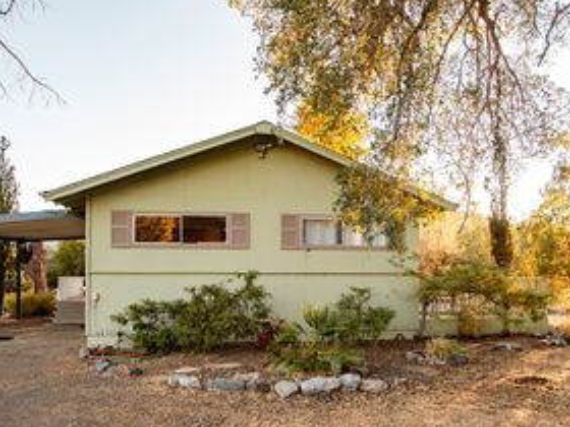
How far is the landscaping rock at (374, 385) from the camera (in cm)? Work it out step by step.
Edge pixels: (359, 385), (388, 386)
Physical span ≈ 35.9 cm
Span in pixels = √((388 − 359)² + (386 − 385)²) = 29 px
Focal length ≈ 490 px
Depth = focal length × physical span ÷ span in pixels = 490 × 35.9 ÷ 29 = 606.6 cm
